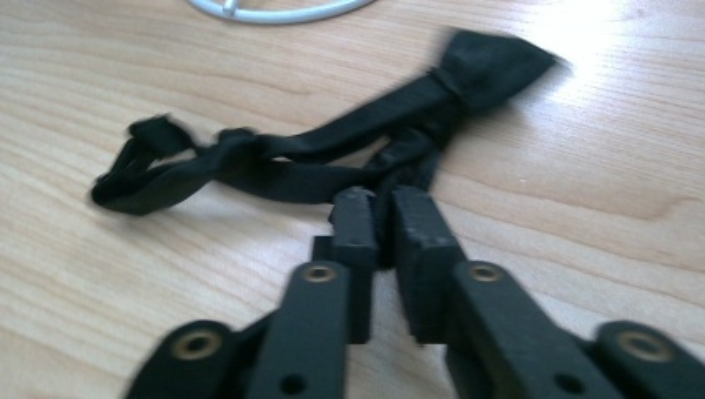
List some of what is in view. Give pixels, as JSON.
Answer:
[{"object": "black bow tie", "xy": [333, 157]}]

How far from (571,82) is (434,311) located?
0.117 meters

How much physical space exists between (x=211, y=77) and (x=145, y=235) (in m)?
0.075

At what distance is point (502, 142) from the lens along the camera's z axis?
12.9 cm

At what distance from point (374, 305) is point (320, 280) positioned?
0.035 meters

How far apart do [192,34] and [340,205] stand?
13.4cm

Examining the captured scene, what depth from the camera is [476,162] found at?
12.6 cm

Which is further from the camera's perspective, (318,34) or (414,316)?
(318,34)

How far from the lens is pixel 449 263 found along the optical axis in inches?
2.91

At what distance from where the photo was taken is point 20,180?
13.6 cm

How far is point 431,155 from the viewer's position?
0.111 m

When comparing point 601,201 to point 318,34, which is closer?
point 601,201

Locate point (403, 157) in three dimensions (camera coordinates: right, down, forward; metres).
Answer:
(0.016, -0.013, 0.107)

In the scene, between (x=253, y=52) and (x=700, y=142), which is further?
(x=253, y=52)

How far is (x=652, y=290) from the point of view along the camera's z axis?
101 millimetres

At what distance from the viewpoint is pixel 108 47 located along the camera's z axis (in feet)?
0.564

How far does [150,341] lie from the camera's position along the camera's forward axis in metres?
0.103

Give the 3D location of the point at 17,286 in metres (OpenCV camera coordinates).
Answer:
(-0.107, 0.028, 0.115)
